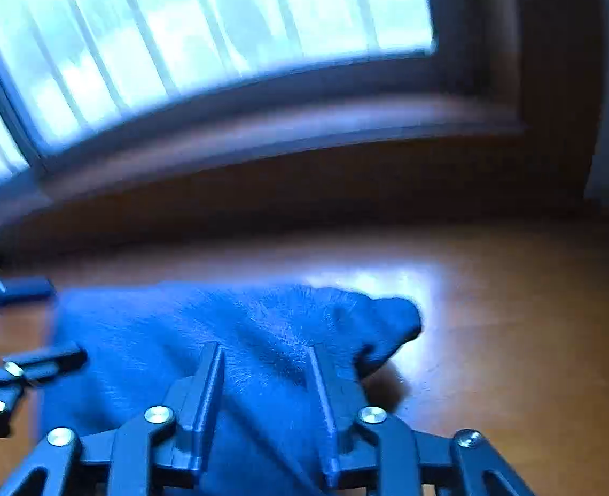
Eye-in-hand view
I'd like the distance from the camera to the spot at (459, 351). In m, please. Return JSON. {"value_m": 0.155}
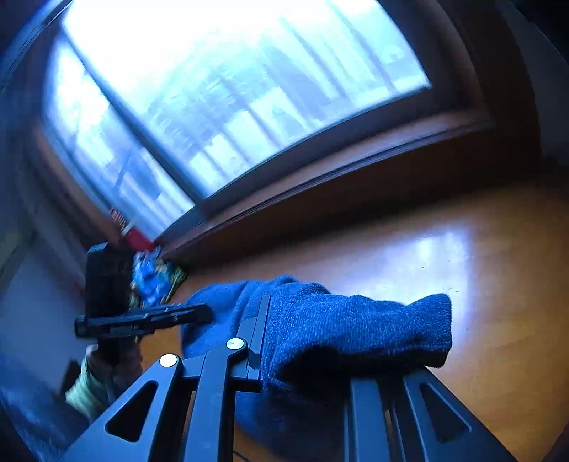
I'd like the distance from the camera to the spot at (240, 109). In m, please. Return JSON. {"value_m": 0.395}
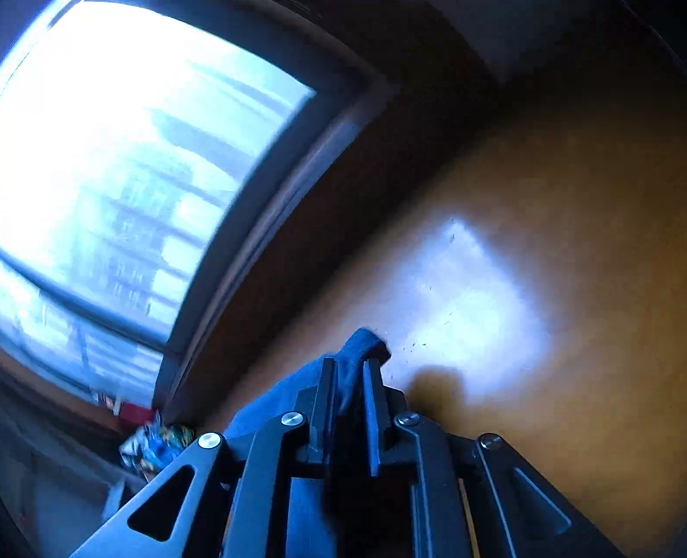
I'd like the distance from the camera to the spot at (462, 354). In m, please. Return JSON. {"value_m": 0.136}
